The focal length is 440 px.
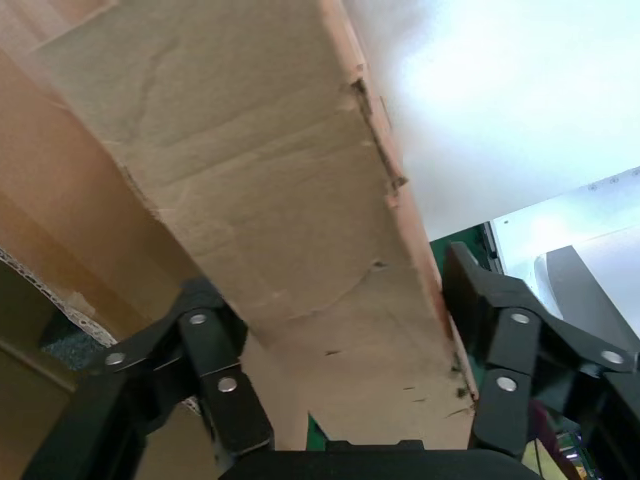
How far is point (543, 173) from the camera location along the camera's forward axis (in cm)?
36.5

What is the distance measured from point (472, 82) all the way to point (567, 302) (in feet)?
1.937

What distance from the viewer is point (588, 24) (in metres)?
0.292

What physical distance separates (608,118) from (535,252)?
55.9 centimetres

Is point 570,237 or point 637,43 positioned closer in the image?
point 637,43

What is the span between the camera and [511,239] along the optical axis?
82.6 centimetres

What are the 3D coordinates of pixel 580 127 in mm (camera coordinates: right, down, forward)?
(203, -87, 339)

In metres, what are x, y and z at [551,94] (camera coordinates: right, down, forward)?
(0.171, -0.107, 0.322)

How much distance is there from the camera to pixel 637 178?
74.9cm

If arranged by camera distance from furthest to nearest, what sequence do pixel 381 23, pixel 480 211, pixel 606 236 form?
pixel 606 236
pixel 480 211
pixel 381 23

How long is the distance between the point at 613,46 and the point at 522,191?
122 mm

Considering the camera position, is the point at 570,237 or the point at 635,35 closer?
the point at 635,35

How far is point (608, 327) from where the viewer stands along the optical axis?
0.684 meters

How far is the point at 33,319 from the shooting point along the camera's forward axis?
447 millimetres

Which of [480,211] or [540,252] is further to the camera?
[540,252]

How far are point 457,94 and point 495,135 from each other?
49 mm

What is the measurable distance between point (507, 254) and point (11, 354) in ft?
2.620

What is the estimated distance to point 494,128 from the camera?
13.35 inches

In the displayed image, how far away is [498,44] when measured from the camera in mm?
300

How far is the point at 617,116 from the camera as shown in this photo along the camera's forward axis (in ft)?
1.090

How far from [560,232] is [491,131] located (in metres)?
0.575

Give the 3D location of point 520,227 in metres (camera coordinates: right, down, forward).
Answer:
(0.372, -0.023, 0.808)

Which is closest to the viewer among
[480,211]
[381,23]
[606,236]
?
[381,23]
